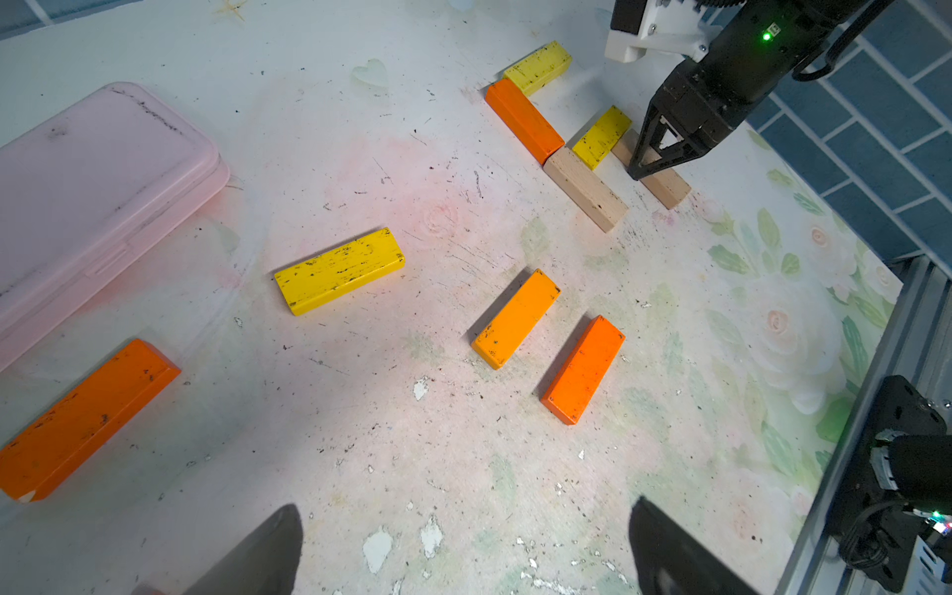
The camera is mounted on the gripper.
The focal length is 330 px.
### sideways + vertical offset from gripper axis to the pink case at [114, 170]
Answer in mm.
225 mm to the left and 70 mm up

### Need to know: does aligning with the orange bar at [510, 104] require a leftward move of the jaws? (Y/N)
N

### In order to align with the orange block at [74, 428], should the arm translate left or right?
left

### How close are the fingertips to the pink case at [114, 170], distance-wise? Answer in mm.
~290 mm

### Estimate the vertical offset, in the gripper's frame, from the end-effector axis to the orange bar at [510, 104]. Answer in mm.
114 mm up

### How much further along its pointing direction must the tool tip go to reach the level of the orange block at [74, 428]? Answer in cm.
~7.9 cm

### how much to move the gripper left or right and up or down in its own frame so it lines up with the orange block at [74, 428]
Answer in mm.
222 mm to the left and 49 mm down

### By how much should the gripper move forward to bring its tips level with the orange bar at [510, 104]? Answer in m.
~0.312 m

